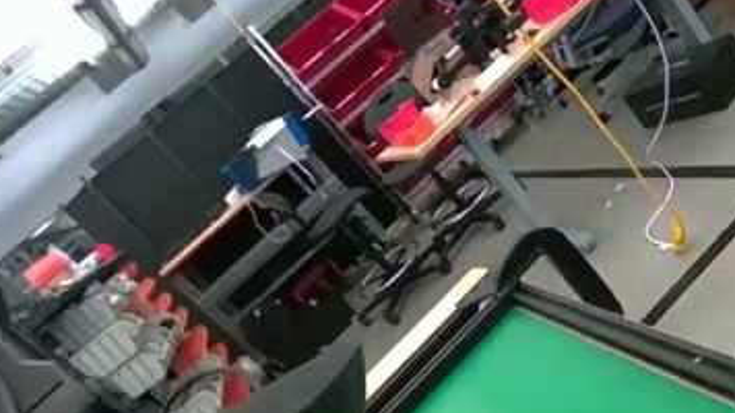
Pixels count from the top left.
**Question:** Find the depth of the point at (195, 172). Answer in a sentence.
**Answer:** The estimated depth of the point at (195, 172) from the camera is 4.10m.

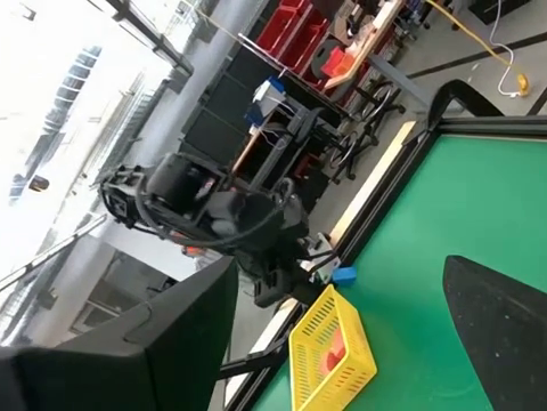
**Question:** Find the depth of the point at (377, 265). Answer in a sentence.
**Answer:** The estimated depth of the point at (377, 265) from the camera is 0.55m.

